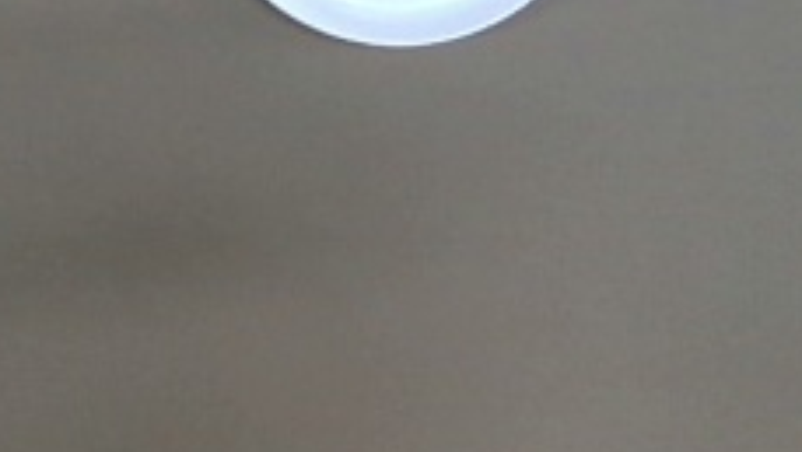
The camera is 61.8 centimeters above the tabletop.
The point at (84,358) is 0.0 centimeters above the tabletop.
